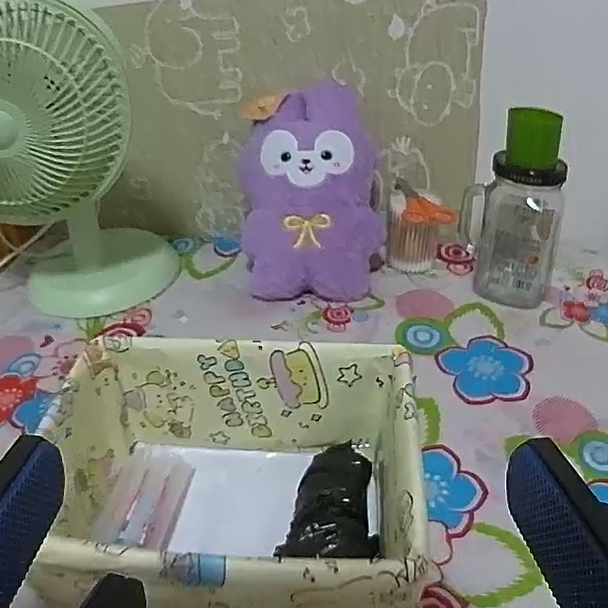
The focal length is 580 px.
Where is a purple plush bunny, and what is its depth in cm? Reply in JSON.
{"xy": [312, 234], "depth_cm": 54.8}
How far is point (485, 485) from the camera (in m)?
0.360
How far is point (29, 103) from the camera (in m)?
0.417
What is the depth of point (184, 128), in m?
0.655
